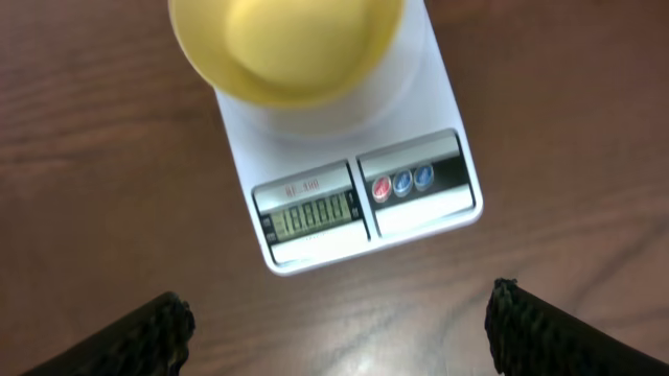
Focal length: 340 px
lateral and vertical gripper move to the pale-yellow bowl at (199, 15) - Left 7.5cm, then up 7.7cm
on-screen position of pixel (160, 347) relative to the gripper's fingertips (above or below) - Below
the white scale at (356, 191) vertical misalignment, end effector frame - Down 2.9cm
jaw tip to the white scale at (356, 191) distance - 13.5cm
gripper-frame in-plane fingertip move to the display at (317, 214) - Left 1.3cm, then down 4.4cm
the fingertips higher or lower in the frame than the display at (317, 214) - Lower
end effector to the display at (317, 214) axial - 12.7cm
